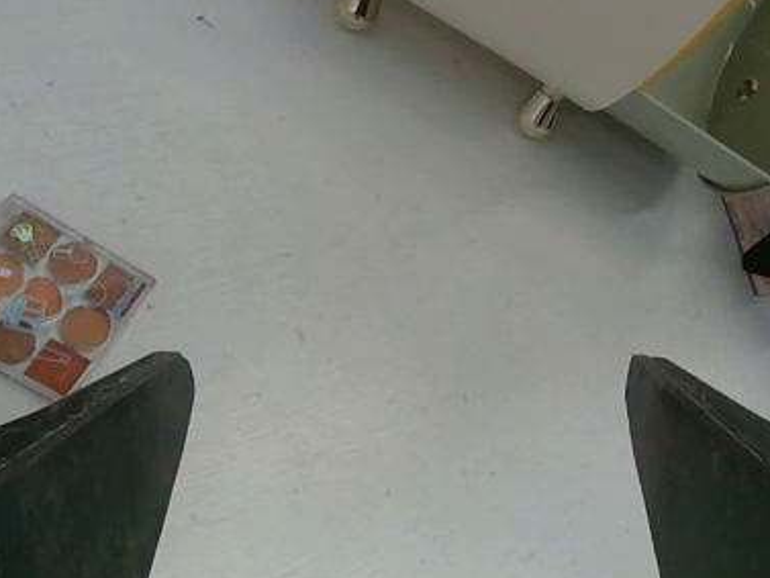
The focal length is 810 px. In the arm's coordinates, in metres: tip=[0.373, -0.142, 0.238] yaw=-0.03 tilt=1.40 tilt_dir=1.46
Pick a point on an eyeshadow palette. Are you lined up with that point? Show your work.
Eyeshadow palette: at (37, 301)
Where the gripper would land if lowered vertically: (192, 555)
Offset right in the picture ≈ -0.080 m
Offset up in the picture ≈ 0.094 m
Picture right, in the arm's axes = (cos(yaw), sin(yaw)) = (cos(-0.03), sin(-0.03)) = (1.000, -0.030)
Picture up, in the arm's axes = (-sin(yaw), cos(yaw)) = (0.030, 1.000)
Move = offset right × picture right + offset up × picture up = -0.080 × (1.000, -0.030) + 0.094 × (0.030, 1.000) = (-0.077, 0.096) m
Goal = tip + move = (0.373, -0.142) + (-0.077, 0.096) = (0.296, -0.046) m
Length of the move = √((-0.077)² + 0.096²) = 0.123 m
Lined up (within 0.02 m)? 0.123 ≥ 0.02, so no
